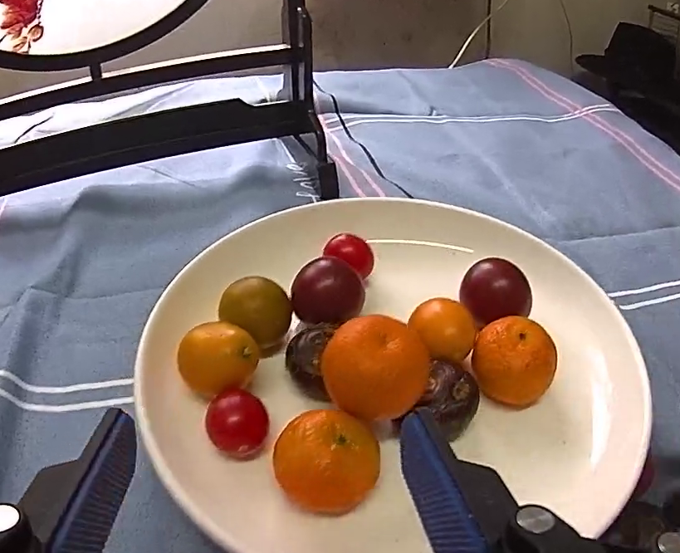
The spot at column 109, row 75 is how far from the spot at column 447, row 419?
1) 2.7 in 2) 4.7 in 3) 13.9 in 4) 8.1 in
3
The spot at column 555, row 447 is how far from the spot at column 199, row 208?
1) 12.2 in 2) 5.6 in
1
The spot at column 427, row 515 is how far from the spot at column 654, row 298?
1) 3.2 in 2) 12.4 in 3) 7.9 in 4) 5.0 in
2
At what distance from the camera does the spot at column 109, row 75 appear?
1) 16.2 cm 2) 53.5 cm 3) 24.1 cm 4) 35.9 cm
4
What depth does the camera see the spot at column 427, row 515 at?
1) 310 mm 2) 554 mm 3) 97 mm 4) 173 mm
3
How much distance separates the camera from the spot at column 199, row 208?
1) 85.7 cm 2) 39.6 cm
2
